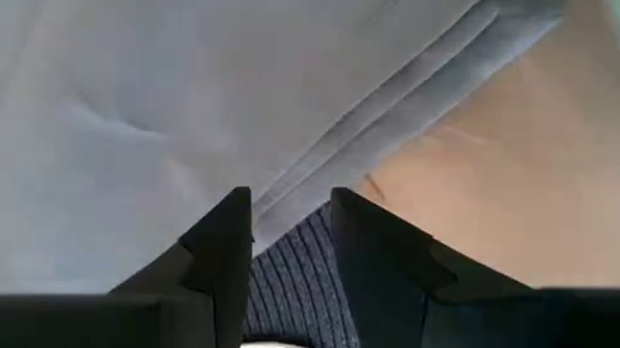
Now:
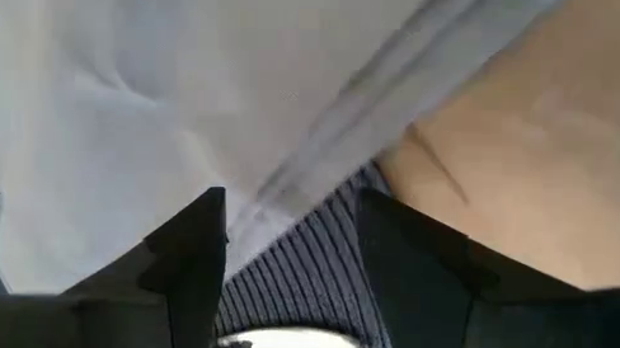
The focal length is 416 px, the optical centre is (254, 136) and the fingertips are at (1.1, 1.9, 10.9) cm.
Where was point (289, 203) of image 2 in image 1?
[266, 228]
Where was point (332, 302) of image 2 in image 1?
[292, 318]
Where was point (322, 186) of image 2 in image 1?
[296, 213]
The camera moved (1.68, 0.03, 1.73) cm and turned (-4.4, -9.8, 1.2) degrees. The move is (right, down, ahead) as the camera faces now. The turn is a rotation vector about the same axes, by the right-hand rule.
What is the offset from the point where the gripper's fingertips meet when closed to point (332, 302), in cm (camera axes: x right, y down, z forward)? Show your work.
In image 1: (292, 318)
Lens distortion: small
With the camera's turn undone = (292, 318) rotated by (4.4, 9.8, -1.2) degrees = (367, 284)
Shift in x = 367 - 332 = 35 px
Pixels from centre = 367 - 254 = 113 px
Depth = (focal length * move right - pixels from centre * move ahead) / shift = (416 * 1.68 - 113 * 1.73) / 35 = (698.88 - 195.49) / 35 = 503.39 / 35 = 14.4 cm
Right of the camera = (x - centre x) * depth / focal length = (332 - 254) * 14.4 / 416 = 2.7 cm
Down from the camera = (y - centre y) * depth / focal length = (302 - 136) * 14.4 / 416 = 5.7 cm
From the fingertips = (right, down, depth) - fingertips = (2.7, 5.7, 14.4) - (1.1, 1.9, 10.9) = (1.6, 3.8, 3.5) cm
Would closing now pinch that exact spot? no
